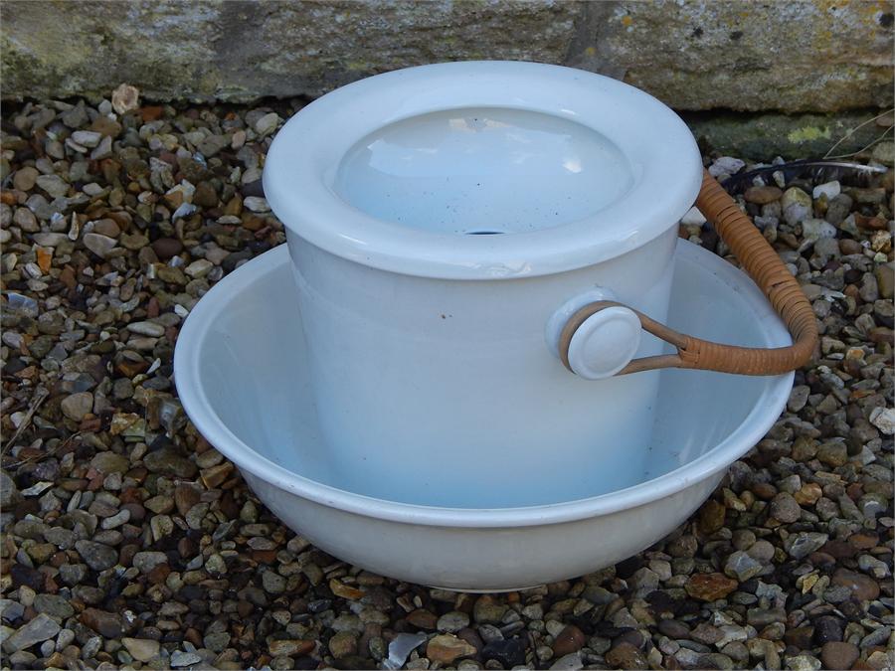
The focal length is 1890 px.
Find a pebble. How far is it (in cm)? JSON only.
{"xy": [710, 587], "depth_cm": 127.2}
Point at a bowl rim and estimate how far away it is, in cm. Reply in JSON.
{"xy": [472, 514], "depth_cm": 110.0}
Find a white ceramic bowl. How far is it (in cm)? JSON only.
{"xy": [472, 535], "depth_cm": 112.6}
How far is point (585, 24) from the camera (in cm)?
163.1
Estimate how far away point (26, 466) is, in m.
1.385
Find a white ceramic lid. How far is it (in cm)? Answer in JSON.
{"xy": [481, 169], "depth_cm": 126.3}
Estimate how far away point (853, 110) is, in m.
1.685
